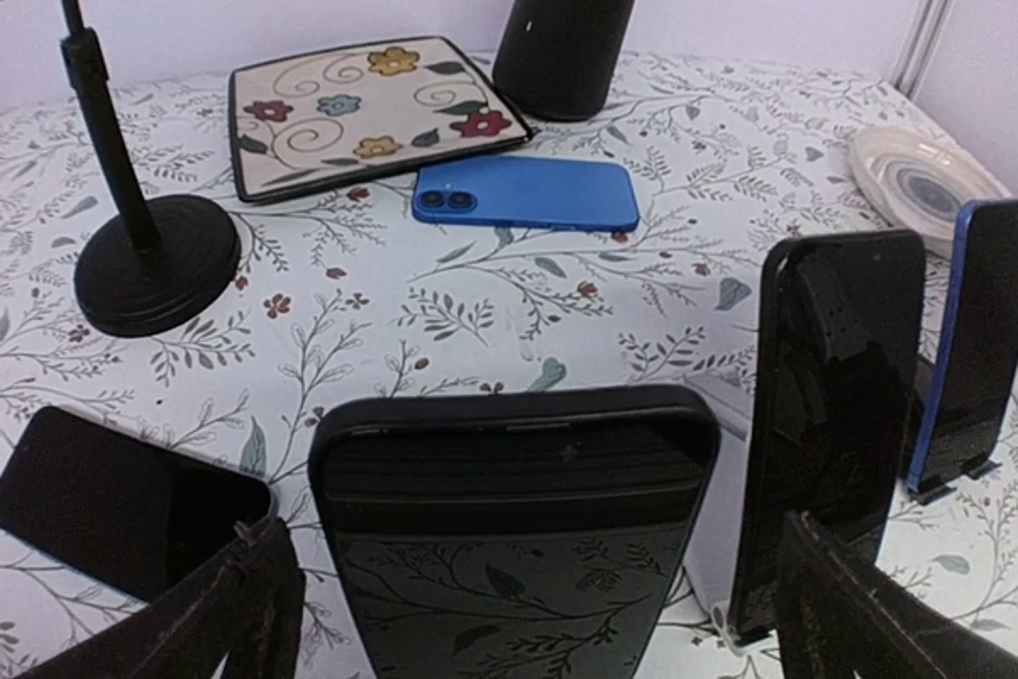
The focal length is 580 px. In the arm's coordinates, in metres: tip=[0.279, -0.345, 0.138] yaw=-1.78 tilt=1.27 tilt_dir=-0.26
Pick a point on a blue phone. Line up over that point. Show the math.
Blue phone: pixel (995, 242)
Where the gripper would land: (532, 569)
Gap right in the image: about 0.204 m
Gap up in the image: about 0.119 m
Image right, in the arm's axes = (cos(yaw), sin(yaw)) = (cos(-1.78), sin(-1.78)) = (-0.208, -0.978)
Image up, in the arm's axes = (-sin(yaw), cos(yaw)) = (0.978, -0.208)
Move = gap right * image right + gap up * image up = 0.204 * (-0.208, -0.978) + 0.119 * (0.978, -0.208) = (0.074, -0.224) m
Target = tip + move = (0.279, -0.345) + (0.074, -0.224) = (0.353, -0.569) m
Distance to move = sqrt(0.074^2 + (-0.224)^2) = 0.236 m
Already lined up (within 0.02 m)? 0.236 >= 0.02, so no
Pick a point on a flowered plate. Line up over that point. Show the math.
Flowered plate: pixel (344, 115)
Where the gripper would land: (532, 569)
Gap right in the image: about -0.135 m
Gap up in the image: about 0.359 m
Image right, in the arm's axes = (cos(yaw), sin(yaw)) = (cos(-1.78), sin(-1.78)) = (-0.208, -0.978)
Image up, in the arm's axes = (-sin(yaw), cos(yaw)) = (0.978, -0.208)
Move = gap right * image right + gap up * image up = -0.135 * (-0.208, -0.978) + 0.359 * (0.978, -0.208) = (0.379, 0.057) m
Target = tip + move = (0.279, -0.345) + (0.379, 0.057) = (0.658, -0.288) m
Distance to move = sqrt(0.379^2 + 0.057^2) = 0.383 m
Already lined up (within 0.02 m)? 0.383 >= 0.02, so no
